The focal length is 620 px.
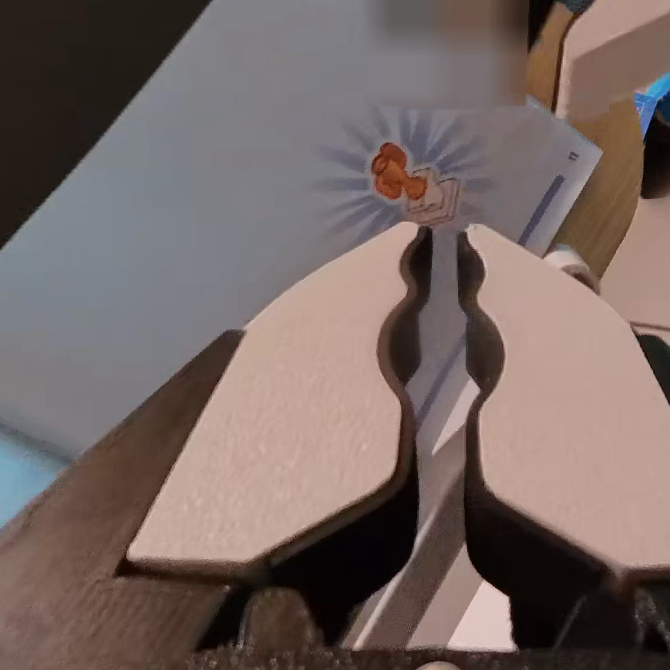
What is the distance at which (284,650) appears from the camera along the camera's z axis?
2.30 inches

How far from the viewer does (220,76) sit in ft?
0.50

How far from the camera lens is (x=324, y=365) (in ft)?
0.30

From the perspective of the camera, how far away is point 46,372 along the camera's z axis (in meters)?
0.15

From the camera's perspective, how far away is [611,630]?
5.6 cm

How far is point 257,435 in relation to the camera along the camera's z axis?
0.267ft

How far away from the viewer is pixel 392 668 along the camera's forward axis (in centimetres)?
5.4

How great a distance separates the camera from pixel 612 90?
0.12 m
